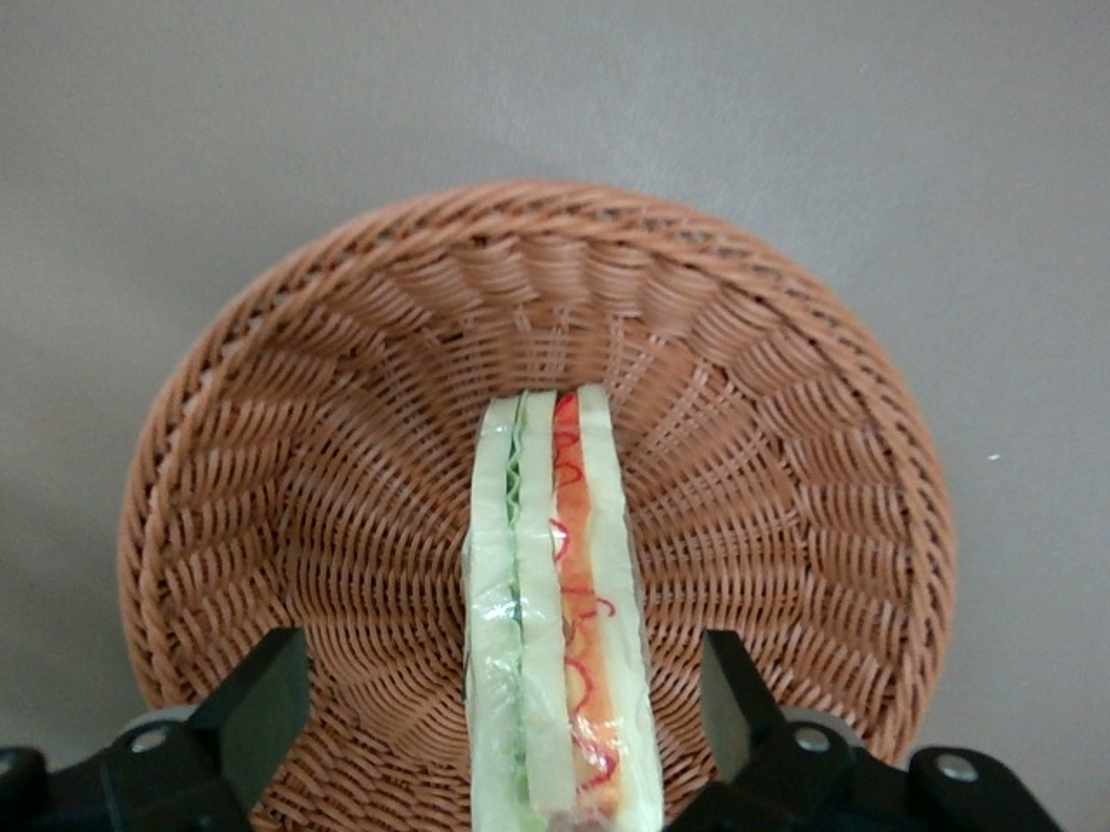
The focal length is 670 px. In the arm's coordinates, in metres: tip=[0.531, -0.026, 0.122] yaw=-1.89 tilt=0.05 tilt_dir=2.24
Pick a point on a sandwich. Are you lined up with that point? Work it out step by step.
Sandwich: at (555, 607)
Where the gripper would land: (522, 567)
Offset right in the image ≈ 0.010 m
Offset up in the image ≈ -0.009 m
Image right, in the arm's axes = (cos(yaw), sin(yaw)) = (cos(-1.89), sin(-1.89)) = (-0.314, -0.949)
Image up, in the arm's axes = (-sin(yaw), cos(yaw)) = (0.949, -0.314)
Move = offset right × image right + offset up × image up = 0.010 × (-0.314, -0.949) + (-0.009) × (0.949, -0.314) = (-0.012, -0.007) m
New position = tip + move = (0.531, -0.026) + (-0.012, -0.007) = (0.519, -0.033) m
Length of the move = √((-0.012)² + (-0.007)²) = 0.014 m
Lined up (within 0.02 m)? 0.014 < 0.02, so yes
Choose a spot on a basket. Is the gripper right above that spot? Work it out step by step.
Basket: at (347, 347)
Where the gripper would land: (522, 567)
Offset right in the image ≈ -0.068 m
Offset up in the image ≈ 0.062 m
Image right, in the arm's axes = (cos(yaw), sin(yaw)) = (cos(-1.89), sin(-1.89)) = (-0.314, -0.949)
Image up, in the arm's axes = (-sin(yaw), cos(yaw)) = (0.949, -0.314)
Move = offset right × image right + offset up × image up = -0.068 × (-0.314, -0.949) + 0.062 × (0.949, -0.314) = (0.080, 0.045) m
New position = tip + move = (0.531, -0.026) + (0.080, 0.045) = (0.611, 0.019) m
Length of the move = √(0.080² + 0.045²) = 0.092 m
Lined up (within 0.02 m)? 0.092 ≥ 0.02, so no
